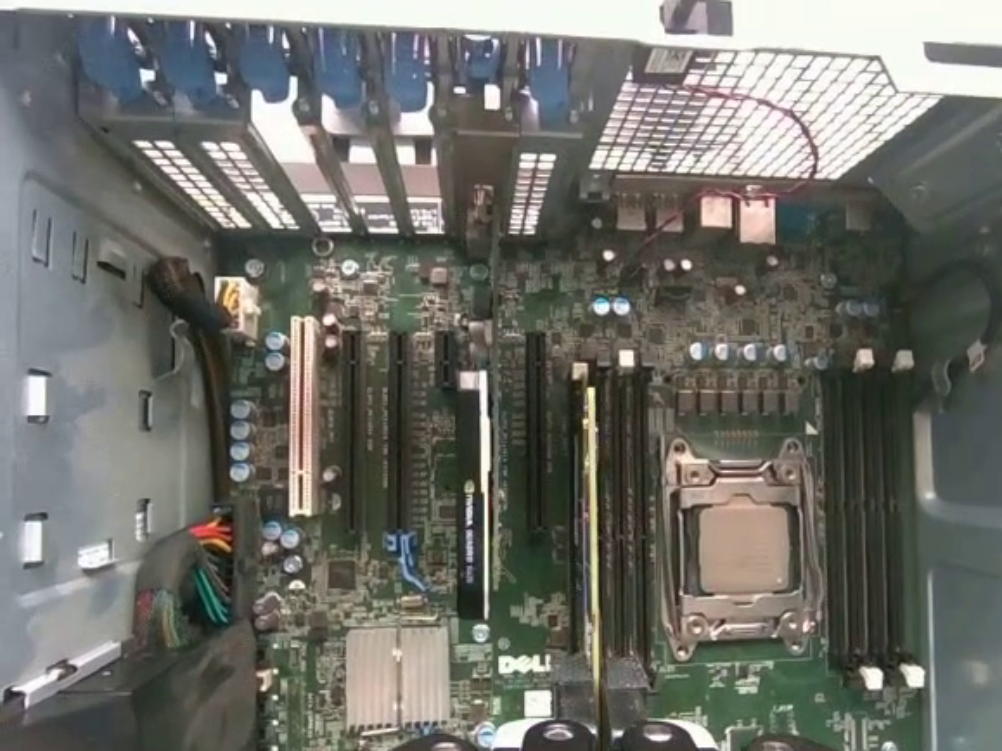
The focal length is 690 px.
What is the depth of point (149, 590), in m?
0.23
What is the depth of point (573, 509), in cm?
31.2
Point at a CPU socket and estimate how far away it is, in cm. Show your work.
Location: (739, 578)
Edge pixels: (739, 461), (739, 639)
Apparent span = 639 - 461 = 178 px
True span: about 8.3 cm
Distance = focal length * true span / apparent span = 690 * 8.3 / 178 = 32.2 cm
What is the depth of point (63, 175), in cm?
19.3
